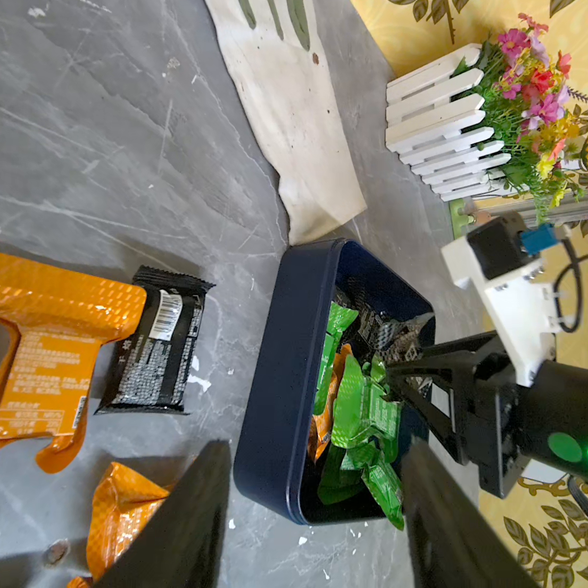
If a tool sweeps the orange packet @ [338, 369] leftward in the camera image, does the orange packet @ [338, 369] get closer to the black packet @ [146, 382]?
Yes.
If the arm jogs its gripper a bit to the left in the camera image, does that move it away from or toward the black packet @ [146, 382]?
Toward.
